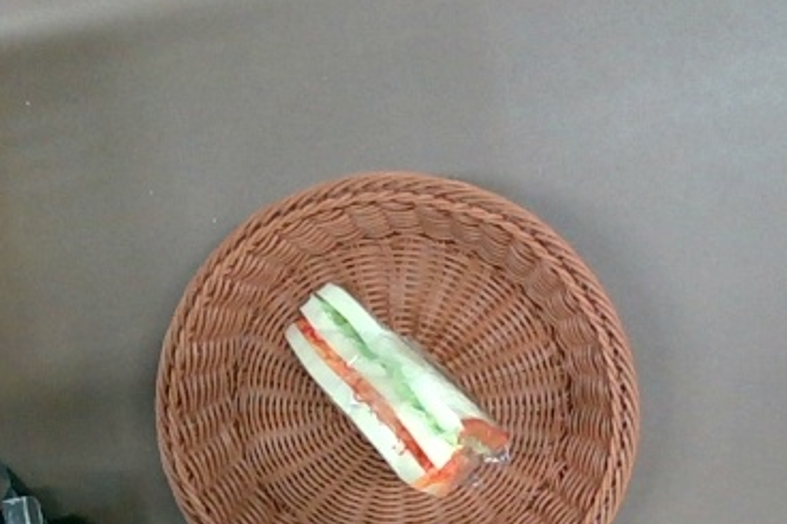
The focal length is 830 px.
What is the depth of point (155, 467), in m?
0.570
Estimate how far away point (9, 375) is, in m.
0.560
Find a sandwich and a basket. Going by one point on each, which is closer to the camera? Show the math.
Sandwich: pixel (396, 386), depth ≈ 45.5 cm
Basket: pixel (242, 522), depth ≈ 53.7 cm
Compare the depths: 45.5 < 53.7
Closer: sandwich
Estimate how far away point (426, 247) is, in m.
0.523
